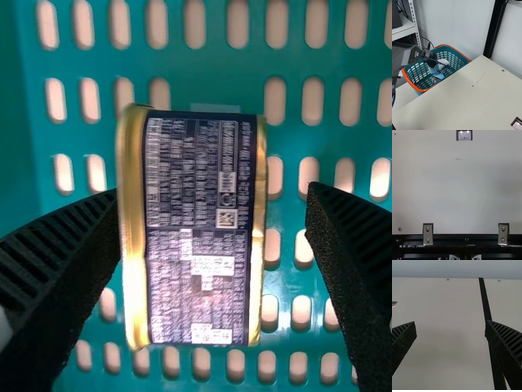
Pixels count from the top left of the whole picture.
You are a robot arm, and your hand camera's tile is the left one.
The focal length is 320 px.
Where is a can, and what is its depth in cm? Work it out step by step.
Location: (198, 230)
Opposite edges: (191, 112), (191, 344)
Span in pixels = 344 − 112 = 232 px
Real span ≈ 8.9 cm
Depth = focal length × real span / span in pixels = 320 × 8.9 / 232 = 12.3 cm
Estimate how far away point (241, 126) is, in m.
0.11
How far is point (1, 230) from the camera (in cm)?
15.2
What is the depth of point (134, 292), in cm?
11.7
